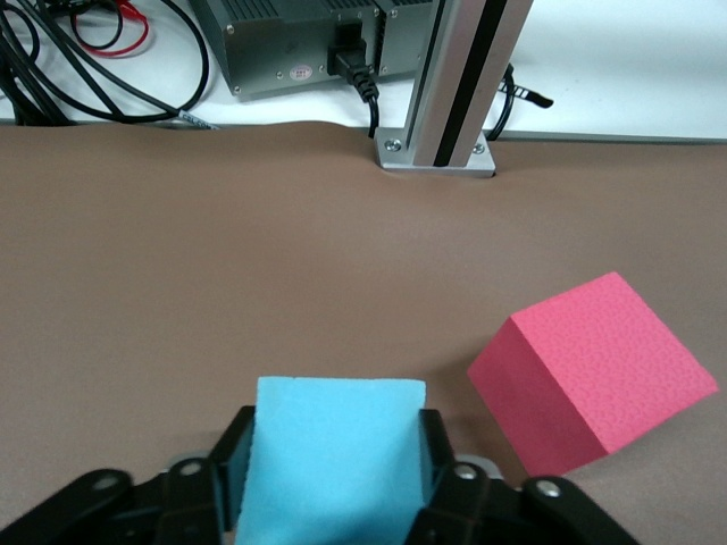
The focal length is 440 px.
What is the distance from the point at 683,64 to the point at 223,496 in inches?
22.44

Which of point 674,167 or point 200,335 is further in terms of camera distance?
point 674,167

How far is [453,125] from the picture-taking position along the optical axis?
0.874ft

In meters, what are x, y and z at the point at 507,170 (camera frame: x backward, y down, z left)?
(-0.312, -0.076, -0.099)

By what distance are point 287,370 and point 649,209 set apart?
273mm

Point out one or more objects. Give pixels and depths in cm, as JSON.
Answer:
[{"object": "loose light blue block", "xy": [335, 455], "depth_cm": 14.0}, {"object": "metal post bracket", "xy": [437, 153], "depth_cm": 28.5}, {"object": "red block", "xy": [591, 368], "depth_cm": 16.7}]

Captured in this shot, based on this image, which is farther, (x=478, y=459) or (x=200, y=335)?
(x=200, y=335)

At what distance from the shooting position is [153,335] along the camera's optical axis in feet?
0.708

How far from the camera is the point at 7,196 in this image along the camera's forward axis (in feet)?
0.825

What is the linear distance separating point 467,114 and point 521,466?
0.193 meters

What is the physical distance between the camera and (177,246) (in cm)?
24.6

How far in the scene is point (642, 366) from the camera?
0.170 metres

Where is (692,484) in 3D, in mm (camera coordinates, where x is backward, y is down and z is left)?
(-207, 98, -154)

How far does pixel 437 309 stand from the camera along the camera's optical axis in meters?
0.243

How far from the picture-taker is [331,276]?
0.809 feet

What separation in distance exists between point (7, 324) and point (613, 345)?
274mm

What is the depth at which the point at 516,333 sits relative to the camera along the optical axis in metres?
0.176

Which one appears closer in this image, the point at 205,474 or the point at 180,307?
the point at 205,474
